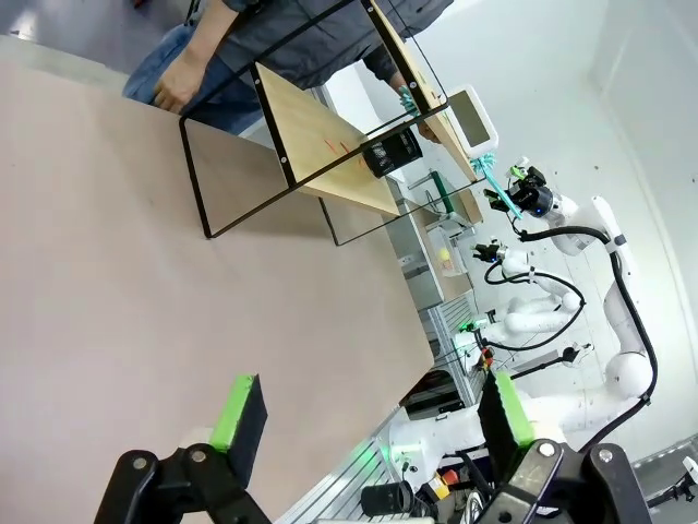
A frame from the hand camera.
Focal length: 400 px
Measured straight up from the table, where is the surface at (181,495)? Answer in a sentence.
It's 273 mm up.
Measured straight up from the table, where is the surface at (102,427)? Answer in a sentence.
It's 0 mm up.
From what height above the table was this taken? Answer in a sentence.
It's 365 mm up.
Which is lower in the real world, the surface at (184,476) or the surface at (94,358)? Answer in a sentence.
The surface at (94,358) is lower.
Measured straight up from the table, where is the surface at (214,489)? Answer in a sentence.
Its height is 286 mm.
